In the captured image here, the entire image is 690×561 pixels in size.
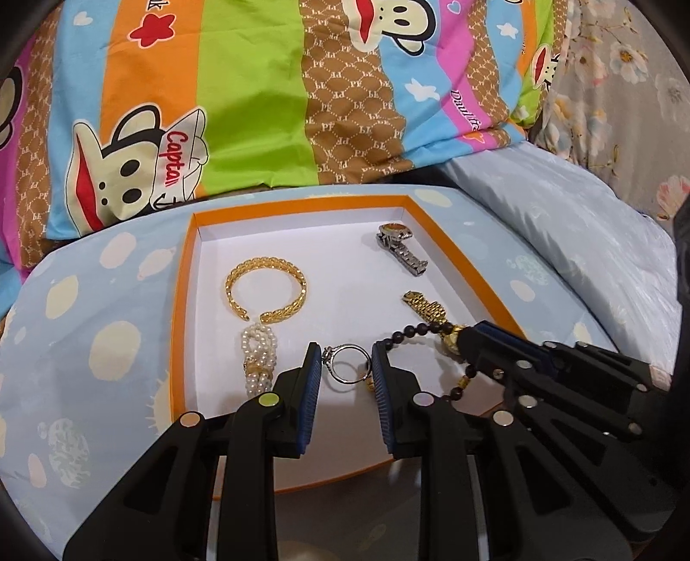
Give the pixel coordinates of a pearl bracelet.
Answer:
[258,358]

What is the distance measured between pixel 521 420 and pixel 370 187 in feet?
1.02

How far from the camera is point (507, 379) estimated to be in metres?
0.09

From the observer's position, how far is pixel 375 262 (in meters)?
0.22

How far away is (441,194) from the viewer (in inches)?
13.38

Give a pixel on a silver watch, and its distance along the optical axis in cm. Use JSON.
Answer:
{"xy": [398, 248], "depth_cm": 22.5}

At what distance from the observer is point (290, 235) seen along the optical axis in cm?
23.0

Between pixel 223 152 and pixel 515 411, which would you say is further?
pixel 223 152

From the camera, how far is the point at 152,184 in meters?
0.25

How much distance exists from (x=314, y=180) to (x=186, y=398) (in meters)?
0.29

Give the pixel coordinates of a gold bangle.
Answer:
(265, 286)

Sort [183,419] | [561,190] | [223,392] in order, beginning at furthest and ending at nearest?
[561,190]
[223,392]
[183,419]

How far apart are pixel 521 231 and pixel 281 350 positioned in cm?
31.7

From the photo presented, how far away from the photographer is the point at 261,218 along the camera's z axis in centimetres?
22.0

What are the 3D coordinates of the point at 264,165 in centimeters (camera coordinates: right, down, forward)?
(-10.1, -14.3, 29.9)

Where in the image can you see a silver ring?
(347,364)

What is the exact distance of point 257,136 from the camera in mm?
290

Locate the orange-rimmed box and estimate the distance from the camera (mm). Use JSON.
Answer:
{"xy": [183, 276], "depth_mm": 153}

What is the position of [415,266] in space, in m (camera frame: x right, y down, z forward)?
(0.058, -0.012, 0.213)

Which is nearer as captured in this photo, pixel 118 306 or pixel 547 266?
pixel 118 306

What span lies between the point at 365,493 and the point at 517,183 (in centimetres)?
43.6

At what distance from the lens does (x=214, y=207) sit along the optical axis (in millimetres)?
254
